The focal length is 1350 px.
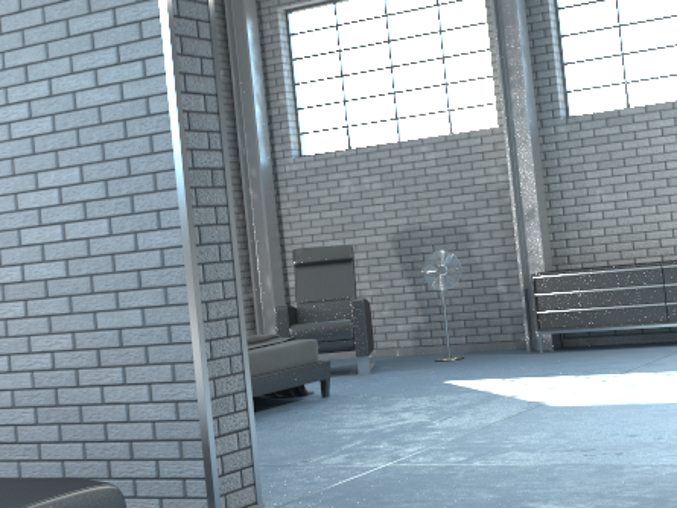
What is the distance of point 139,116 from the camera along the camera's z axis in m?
5.07

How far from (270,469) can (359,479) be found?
0.70 metres

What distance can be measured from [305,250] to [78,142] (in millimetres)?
6791

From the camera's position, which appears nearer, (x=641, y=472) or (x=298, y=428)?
(x=641, y=472)

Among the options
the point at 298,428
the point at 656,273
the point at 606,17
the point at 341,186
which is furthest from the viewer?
the point at 341,186

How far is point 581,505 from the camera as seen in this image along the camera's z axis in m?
4.96

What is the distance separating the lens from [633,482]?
5.31 m

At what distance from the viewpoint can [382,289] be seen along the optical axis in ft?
42.2

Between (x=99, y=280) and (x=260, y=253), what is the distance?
808 cm

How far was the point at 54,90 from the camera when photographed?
527 centimetres

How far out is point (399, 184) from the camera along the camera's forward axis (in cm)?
1273

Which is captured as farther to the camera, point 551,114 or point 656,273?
point 551,114

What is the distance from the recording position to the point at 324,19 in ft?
43.6

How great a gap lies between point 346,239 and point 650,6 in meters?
3.57

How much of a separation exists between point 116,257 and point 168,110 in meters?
0.61

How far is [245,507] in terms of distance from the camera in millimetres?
5145

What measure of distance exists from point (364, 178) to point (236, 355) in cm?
784

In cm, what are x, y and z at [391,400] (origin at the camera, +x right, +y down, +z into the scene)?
(35, 98, 903)

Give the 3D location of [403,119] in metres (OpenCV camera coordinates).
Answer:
(0.62, -1.29, 12.89)

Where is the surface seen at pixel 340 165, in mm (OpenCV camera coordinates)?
(13, -862, 13034)

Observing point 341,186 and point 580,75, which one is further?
point 341,186

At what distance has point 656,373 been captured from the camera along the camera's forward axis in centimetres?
914

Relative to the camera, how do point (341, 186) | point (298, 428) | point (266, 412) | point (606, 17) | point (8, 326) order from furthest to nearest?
1. point (341, 186)
2. point (606, 17)
3. point (266, 412)
4. point (298, 428)
5. point (8, 326)
